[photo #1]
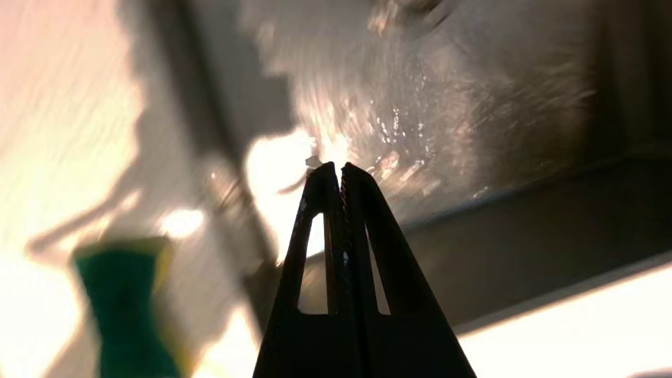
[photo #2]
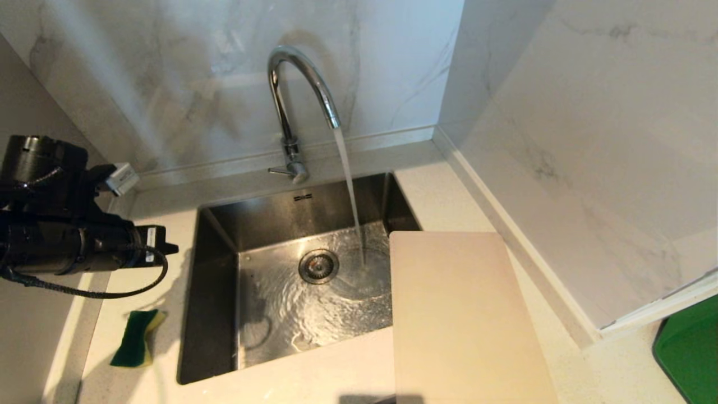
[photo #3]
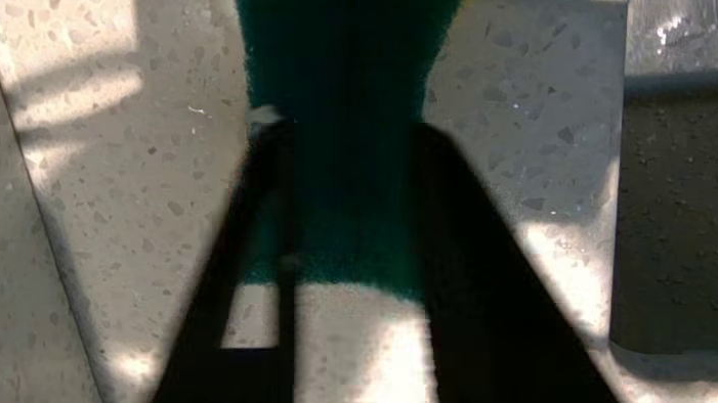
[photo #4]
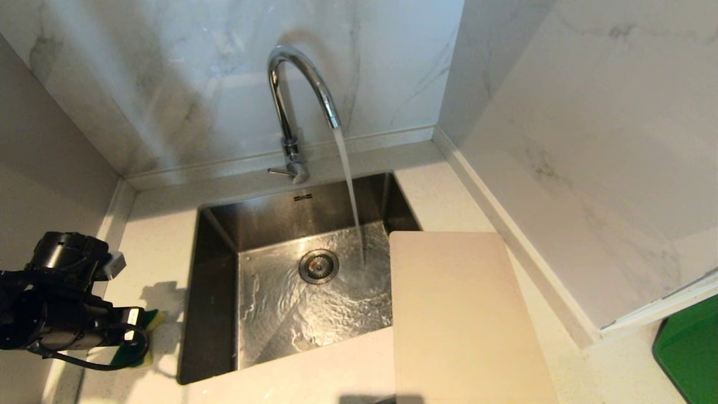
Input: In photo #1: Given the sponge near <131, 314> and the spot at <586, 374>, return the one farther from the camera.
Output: Between the sponge near <131, 314> and the spot at <586, 374>, the one lying at greater depth is the spot at <586, 374>.
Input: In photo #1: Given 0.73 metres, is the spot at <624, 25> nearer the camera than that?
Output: yes
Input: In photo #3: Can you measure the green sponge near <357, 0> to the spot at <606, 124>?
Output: The actual distance between the green sponge near <357, 0> and the spot at <606, 124> is close to 0.070 metres.
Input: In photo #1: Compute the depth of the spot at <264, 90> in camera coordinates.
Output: The spot at <264, 90> lies at roughly 0.463 metres from the camera.
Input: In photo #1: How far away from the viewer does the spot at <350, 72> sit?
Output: Seen from the camera, the spot at <350, 72> lies at a depth of 0.483 metres.
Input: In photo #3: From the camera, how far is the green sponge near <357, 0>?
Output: The distance between the lens and the green sponge near <357, 0> is 0.142 metres.
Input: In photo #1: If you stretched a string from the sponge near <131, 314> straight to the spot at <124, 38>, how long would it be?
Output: The direct distance between the sponge near <131, 314> and the spot at <124, 38> works out to 0.172 metres.
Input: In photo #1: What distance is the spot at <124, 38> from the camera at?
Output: The distance from the camera to the spot at <124, 38> is 0.257 metres.
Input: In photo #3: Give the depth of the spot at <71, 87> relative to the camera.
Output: The spot at <71, 87> sits 0.175 metres from the camera.
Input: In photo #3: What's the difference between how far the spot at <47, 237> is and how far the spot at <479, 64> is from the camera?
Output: How much farther the spot at <47, 237> is than the spot at <479, 64> from the camera: 0.031 metres.
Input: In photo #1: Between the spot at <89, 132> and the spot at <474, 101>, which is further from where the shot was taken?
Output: Of the spot at <474, 101> and the spot at <89, 132>, the one sitting further away is the spot at <474, 101>.
